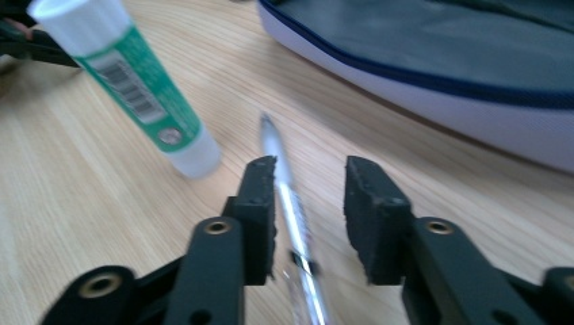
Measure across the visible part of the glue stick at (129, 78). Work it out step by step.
Actual span ≈ 2.3 cm
Edge pixels: (111, 96), (155, 54)
Span in pixels = sqrt((155 - 111)^2 + (96 - 54)^2) = 61 px
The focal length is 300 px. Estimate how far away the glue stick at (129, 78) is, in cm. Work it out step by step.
Depth = focal length * actual span / span in pixels = 300 * 2.3 / 61 = 11.3 cm
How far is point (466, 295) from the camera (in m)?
0.049
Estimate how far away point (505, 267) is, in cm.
10.7
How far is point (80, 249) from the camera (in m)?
0.156
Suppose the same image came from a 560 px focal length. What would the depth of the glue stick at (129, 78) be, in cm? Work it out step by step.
Depth = focal length * actual span / span in pixels = 560 * 2.3 / 61 = 21.1 cm
